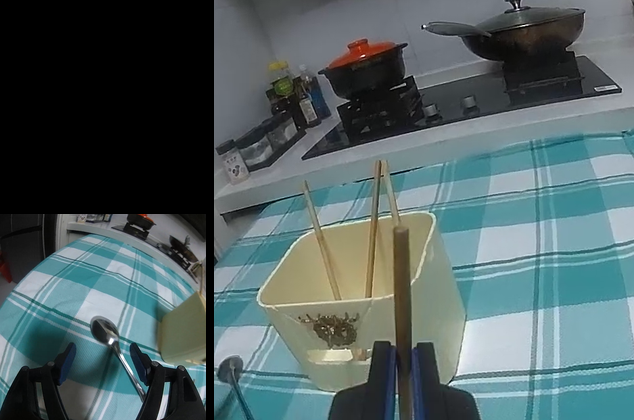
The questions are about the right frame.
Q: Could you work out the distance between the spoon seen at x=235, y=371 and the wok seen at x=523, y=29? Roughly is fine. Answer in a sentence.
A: I'd say 32 inches.
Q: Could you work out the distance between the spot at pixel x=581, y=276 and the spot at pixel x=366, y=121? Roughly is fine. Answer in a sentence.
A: I'd say 29 inches.
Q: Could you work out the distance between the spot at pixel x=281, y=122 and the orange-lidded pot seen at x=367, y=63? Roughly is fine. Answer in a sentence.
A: I'd say 14 inches.
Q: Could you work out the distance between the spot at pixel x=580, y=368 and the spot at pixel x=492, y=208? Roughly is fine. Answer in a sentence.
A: I'd say 13 inches.
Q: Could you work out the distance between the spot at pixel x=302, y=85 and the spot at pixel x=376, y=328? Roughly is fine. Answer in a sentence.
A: I'd say 45 inches.
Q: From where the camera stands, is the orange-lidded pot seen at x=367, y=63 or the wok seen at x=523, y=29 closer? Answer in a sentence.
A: The wok is closest.
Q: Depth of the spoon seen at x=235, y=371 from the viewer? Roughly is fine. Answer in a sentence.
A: Its depth is about 18 inches.
